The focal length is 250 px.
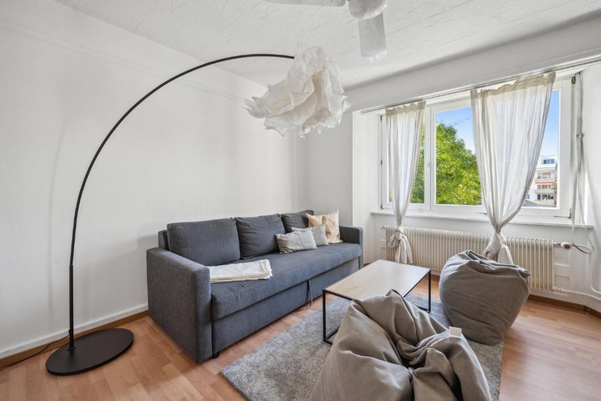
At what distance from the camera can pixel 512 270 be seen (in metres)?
1.93

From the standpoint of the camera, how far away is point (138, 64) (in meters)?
2.31

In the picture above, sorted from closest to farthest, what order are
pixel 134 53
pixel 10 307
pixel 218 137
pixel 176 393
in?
pixel 176 393 → pixel 10 307 → pixel 134 53 → pixel 218 137

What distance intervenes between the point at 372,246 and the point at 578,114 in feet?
8.66

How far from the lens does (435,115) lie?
340 centimetres

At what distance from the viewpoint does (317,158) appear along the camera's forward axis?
157 inches

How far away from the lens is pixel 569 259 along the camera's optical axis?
246 cm

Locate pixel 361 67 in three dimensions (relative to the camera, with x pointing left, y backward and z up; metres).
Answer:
(-0.72, -2.97, 1.58)

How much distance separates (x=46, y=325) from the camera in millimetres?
1895

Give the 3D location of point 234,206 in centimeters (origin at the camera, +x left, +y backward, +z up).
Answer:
(83, -314, -7)

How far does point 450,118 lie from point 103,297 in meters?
4.31

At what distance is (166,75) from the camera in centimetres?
249

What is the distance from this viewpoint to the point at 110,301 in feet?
7.18

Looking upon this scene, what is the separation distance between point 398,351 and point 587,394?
4.24 ft

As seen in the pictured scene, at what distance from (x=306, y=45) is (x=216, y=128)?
52.6 inches

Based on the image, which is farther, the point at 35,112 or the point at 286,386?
the point at 35,112

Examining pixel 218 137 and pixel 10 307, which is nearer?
pixel 10 307

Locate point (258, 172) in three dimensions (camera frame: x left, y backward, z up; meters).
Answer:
(0.58, -3.43, 0.38)

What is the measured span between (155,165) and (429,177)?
3.35 meters

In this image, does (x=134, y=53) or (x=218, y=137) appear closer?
(x=134, y=53)

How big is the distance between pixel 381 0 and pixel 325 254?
2.17m

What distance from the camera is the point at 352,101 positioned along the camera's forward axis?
3.64 metres

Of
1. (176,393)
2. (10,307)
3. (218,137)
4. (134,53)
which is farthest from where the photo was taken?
(218,137)
